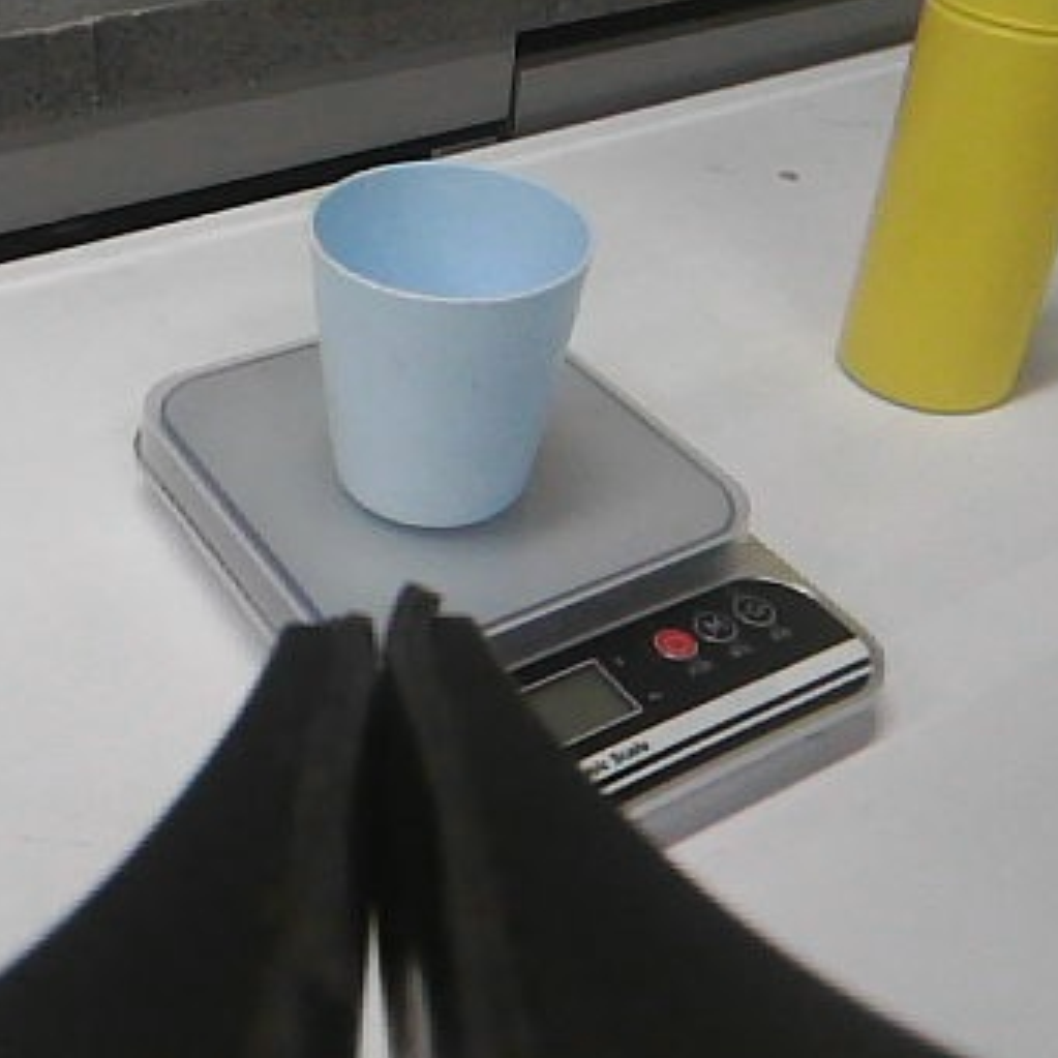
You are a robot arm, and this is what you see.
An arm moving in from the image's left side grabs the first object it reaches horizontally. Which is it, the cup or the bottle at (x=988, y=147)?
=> The cup.
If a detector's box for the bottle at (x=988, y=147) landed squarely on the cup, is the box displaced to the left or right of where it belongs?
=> Left.
